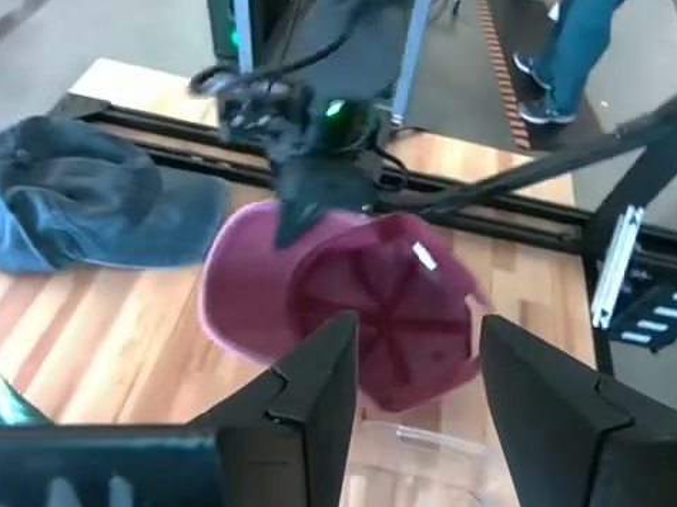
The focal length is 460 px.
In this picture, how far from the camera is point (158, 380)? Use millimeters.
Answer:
Approximately 479 mm.
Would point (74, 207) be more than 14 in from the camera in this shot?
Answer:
Yes
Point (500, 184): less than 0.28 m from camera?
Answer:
No
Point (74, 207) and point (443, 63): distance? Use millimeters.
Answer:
Roughly 2330 mm in a straight line.
